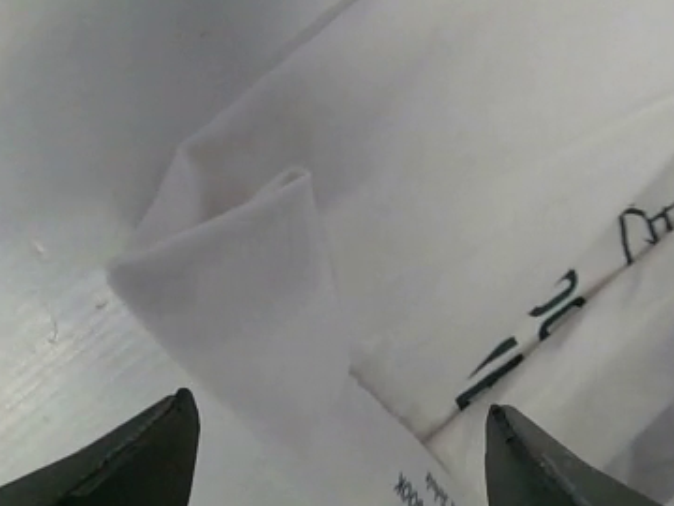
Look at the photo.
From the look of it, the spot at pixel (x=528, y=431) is 12 cm from the camera.
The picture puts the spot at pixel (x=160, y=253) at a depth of 18 cm.
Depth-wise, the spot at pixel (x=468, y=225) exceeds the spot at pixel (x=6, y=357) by 4 cm.
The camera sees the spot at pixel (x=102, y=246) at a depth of 20 cm.
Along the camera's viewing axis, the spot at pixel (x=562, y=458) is 11 cm out.
